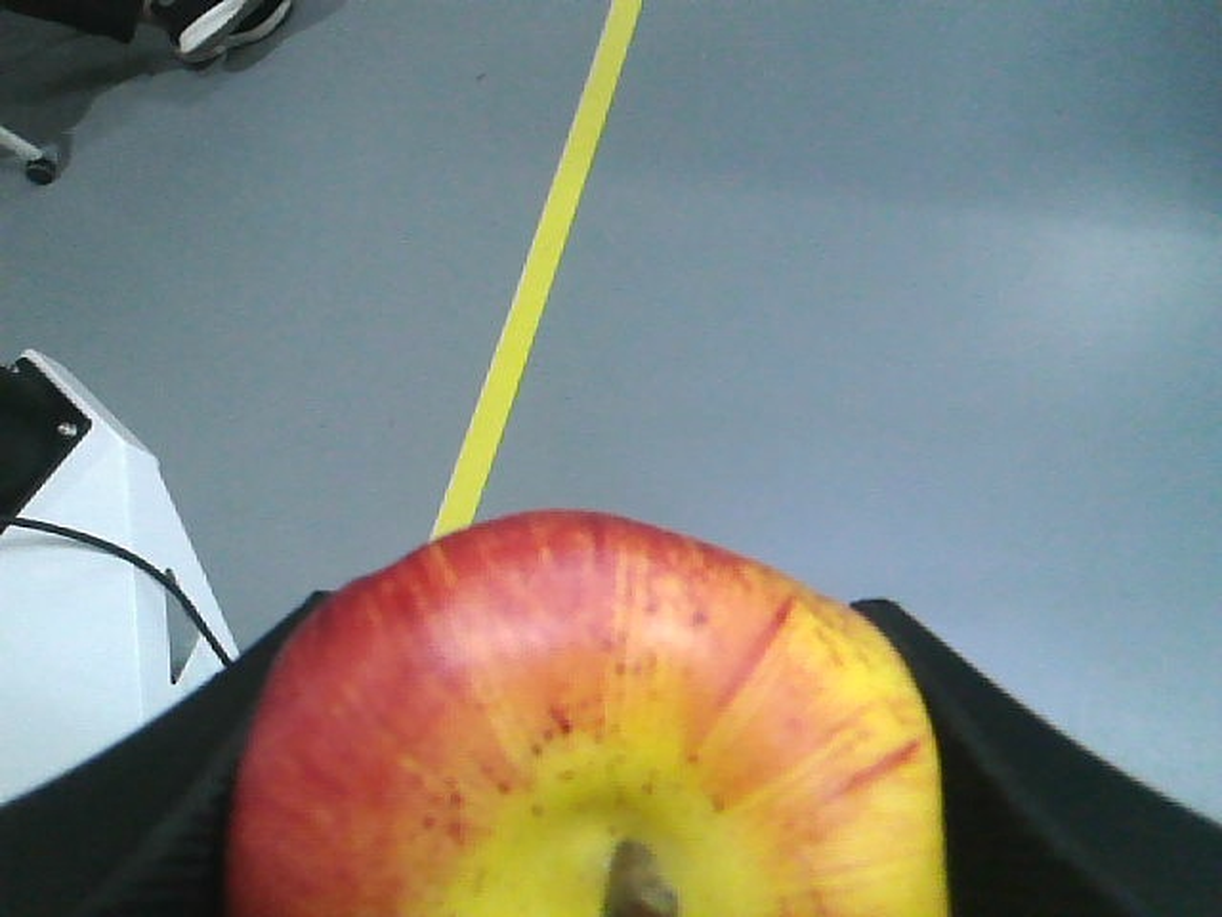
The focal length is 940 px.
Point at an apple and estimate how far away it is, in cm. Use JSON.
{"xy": [566, 715], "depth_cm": 8.6}
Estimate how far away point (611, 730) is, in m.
0.086
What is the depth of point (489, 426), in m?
1.403
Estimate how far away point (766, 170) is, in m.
1.437
